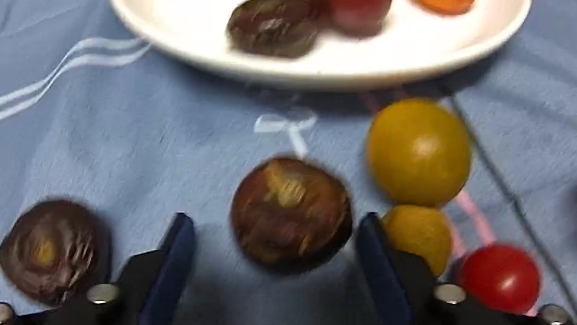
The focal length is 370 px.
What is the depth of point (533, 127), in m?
0.146
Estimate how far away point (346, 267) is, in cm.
12.3
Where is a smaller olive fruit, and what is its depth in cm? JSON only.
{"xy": [419, 236], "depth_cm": 10.6}
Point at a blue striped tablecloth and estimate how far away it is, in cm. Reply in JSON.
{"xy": [8, 95], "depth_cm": 18.6}
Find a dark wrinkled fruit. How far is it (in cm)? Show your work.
Pixel: (292, 214)
Opposite edges: (247, 258), (332, 173)
Size in the image = sqrt((332 - 247)**2 + (258 - 173)**2) = 120 px
True size ~ 3.9 cm
Depth = focal length * true size / size in the image = 370 * 3.9 / 120 = 12.0 cm
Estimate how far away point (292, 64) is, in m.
0.128
